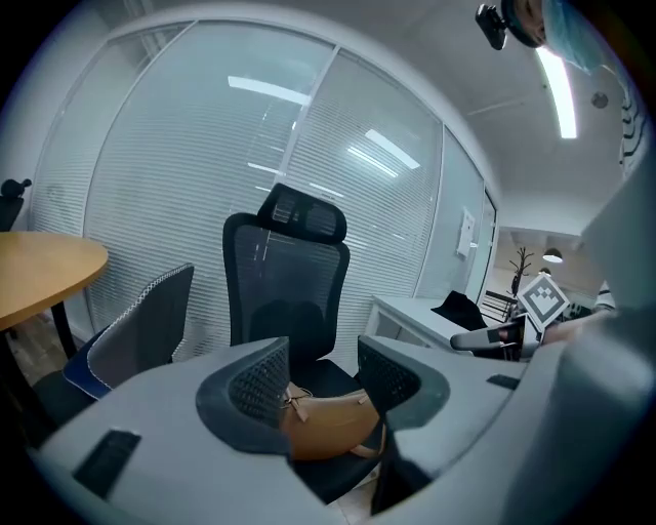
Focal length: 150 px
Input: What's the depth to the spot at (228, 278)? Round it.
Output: 0.42 metres
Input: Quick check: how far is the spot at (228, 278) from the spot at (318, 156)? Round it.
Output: 0.66 metres
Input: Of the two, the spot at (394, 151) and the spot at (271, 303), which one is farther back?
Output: The spot at (394, 151)
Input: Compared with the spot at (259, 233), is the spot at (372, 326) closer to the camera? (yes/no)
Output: No
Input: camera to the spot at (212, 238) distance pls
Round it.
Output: 0.56 metres
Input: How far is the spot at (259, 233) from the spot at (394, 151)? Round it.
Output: 0.94 metres
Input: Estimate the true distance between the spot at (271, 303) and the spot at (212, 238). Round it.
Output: 0.38 metres
